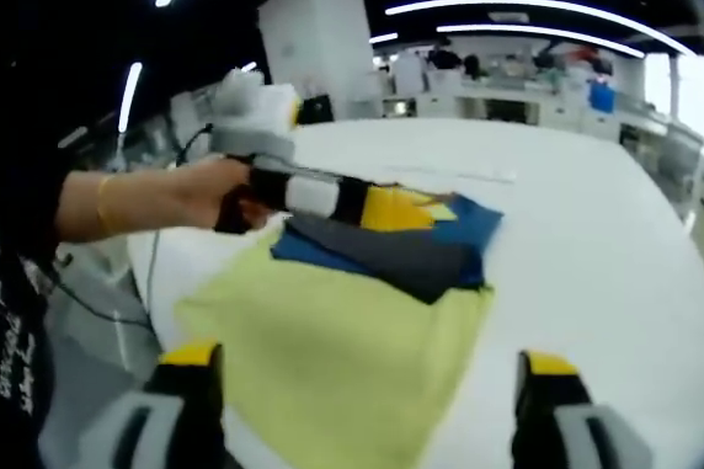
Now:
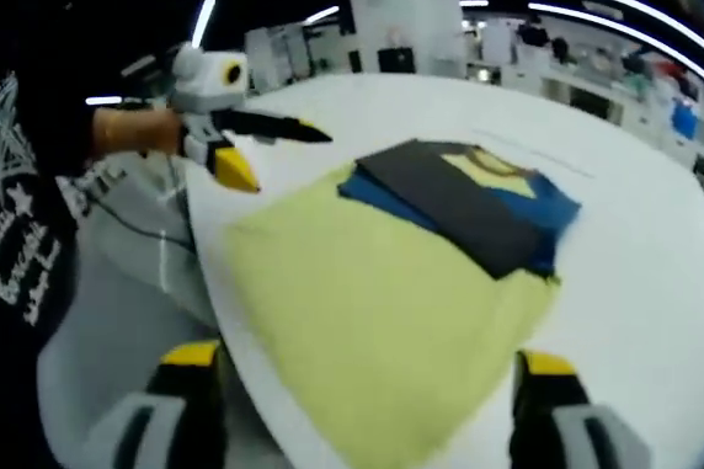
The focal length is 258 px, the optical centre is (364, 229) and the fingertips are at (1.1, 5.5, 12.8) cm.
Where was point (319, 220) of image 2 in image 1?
[258, 284]
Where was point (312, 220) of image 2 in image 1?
[251, 286]
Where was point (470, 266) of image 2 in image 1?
[403, 298]
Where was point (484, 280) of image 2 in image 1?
[418, 307]
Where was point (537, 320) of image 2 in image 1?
[475, 332]
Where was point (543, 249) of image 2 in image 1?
[470, 264]
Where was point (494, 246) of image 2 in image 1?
[422, 274]
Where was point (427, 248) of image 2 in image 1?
[360, 290]
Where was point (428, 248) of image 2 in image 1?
[361, 290]
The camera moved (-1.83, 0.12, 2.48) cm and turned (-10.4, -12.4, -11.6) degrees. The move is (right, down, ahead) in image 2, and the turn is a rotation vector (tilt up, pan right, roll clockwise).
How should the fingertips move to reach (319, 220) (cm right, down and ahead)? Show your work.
In image 1: (258, 284)
Lens distortion: small
Without the rotation = (258, 284) rotated by (10.4, 12.4, 11.6) degrees = (316, 219)
Disparity in x = 316 - 319 = -3 px, too small to triangulate
Depth by eye ~ 33.5 cm
Right of the camera ~ -6.0 cm
Down from the camera ~ -1.1 cm
Offset = (right, down, depth) - fingertips = (-6.0, -1.1, 33.5) - (1.1, 5.5, 12.8) = (-7.1, -6.6, 20.7) cm
Between the fingers? no
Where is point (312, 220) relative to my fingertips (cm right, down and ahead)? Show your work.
In image 1: (251, 286)
Lens distortion: small
Without the rotation = (251, 286) rotated by (10.4, 12.4, 11.6) degrees = (310, 220)
Disparity in x = 310 - 312 = -2 px, too small to triangulate
Depth by eye ~ 33.8 cm
Right of the camera ~ -7.0 cm
Down from the camera ~ -1.1 cm
Offset = (right, down, depth) - fingertips = (-7.0, -1.1, 33.8) - (1.1, 5.5, 12.8) = (-8.1, -6.6, 21.0) cm
Between the fingers? no
